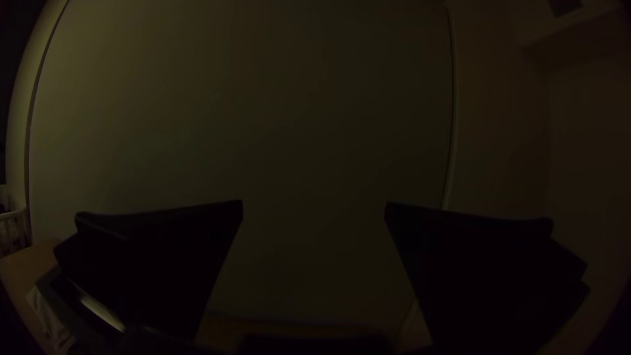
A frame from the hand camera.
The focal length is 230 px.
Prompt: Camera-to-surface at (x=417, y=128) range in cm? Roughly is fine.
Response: 63

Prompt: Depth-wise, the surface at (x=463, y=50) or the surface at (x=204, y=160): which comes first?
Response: surface at (x=204, y=160)

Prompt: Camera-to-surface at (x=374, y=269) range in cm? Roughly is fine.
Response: 59

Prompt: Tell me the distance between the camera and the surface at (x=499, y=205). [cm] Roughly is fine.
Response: 65

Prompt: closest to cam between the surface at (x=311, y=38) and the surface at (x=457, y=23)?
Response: surface at (x=311, y=38)

